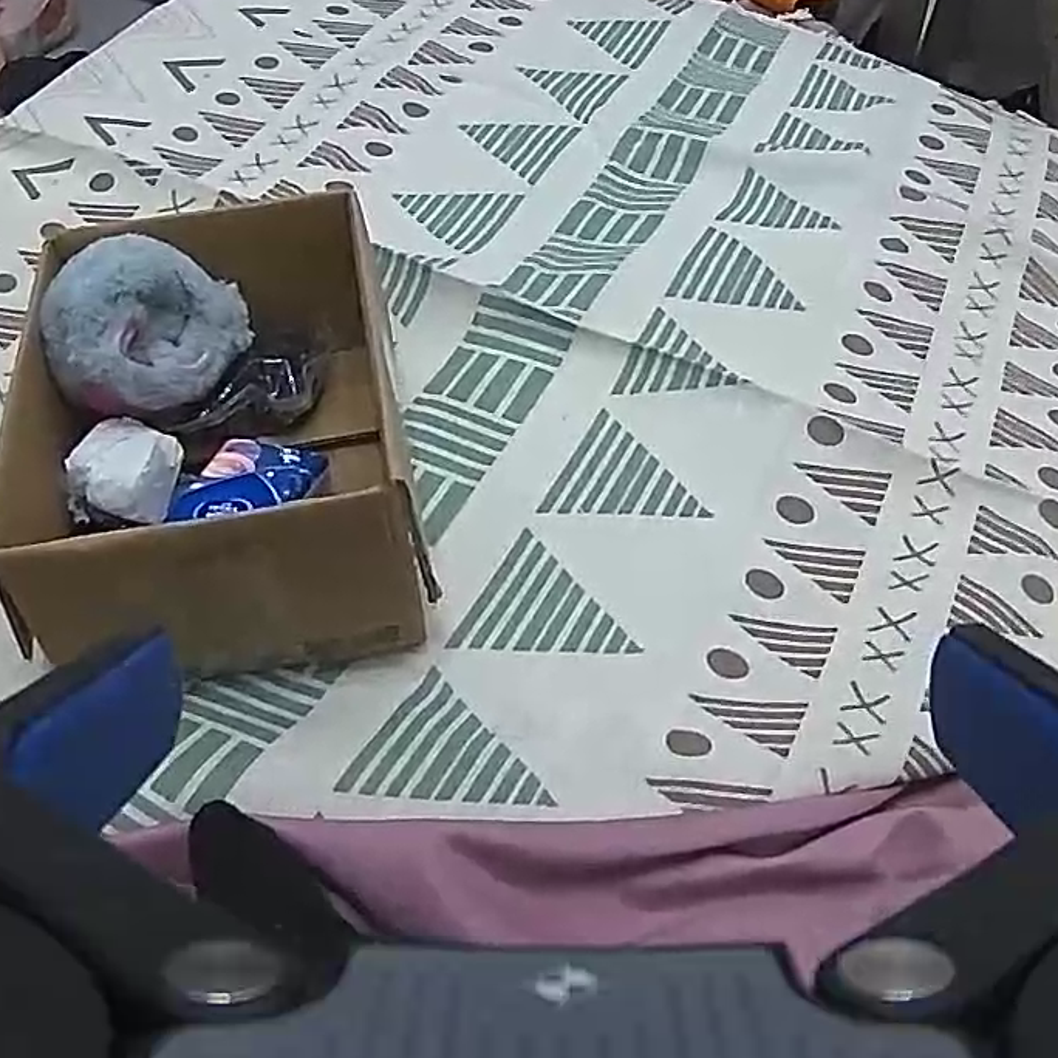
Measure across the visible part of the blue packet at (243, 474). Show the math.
True size ≈ 6.3 cm
Opposite edges: (186, 484), (326, 462)
Size in pixels = √((326 - 186)² + (484 - 462)²) = 142 px
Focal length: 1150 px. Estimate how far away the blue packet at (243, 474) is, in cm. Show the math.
Distance from the camera = focal length · true size / size in pixels = 1150 · 6.3 / 142 = 51.0 cm
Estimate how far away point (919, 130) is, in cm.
77.6
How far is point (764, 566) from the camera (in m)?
0.507
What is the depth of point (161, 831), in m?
0.374
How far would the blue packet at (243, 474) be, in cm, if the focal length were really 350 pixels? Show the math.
Distance from the camera = focal length · true size / size in pixels = 350 · 6.3 / 142 = 15.5 cm
